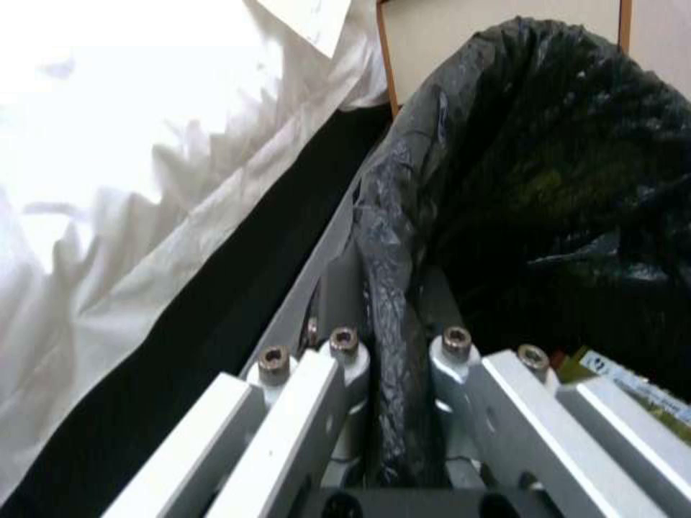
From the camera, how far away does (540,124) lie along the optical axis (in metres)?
0.166

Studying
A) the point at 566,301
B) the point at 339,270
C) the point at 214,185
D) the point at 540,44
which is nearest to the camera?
the point at 339,270

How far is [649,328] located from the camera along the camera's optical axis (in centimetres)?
19.0

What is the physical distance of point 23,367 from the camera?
0.209 metres

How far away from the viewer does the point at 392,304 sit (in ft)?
0.326

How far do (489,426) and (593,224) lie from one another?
151 mm

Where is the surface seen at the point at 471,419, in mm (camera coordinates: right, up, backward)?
(32, -30, -88)

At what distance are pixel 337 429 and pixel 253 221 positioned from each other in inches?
16.24

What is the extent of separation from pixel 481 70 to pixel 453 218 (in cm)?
5.2

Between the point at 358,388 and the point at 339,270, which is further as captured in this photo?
the point at 339,270

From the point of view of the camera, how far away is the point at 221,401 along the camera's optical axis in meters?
0.078

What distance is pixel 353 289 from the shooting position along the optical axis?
10.9 cm

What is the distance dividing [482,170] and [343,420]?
119 millimetres

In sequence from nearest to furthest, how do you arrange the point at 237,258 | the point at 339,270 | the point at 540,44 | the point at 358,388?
the point at 358,388
the point at 339,270
the point at 540,44
the point at 237,258

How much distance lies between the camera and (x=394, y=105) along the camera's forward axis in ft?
2.410

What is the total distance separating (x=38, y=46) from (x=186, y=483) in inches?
11.40

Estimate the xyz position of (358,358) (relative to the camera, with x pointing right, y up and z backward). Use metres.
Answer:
(0.004, -0.020, -0.094)

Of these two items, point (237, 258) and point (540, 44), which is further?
point (237, 258)

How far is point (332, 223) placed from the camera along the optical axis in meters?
0.675

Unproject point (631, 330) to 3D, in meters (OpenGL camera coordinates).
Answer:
(0.158, -0.030, -0.193)

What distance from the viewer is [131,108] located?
0.276 m

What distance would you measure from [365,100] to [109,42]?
542mm

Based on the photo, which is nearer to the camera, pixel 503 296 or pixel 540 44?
pixel 540 44
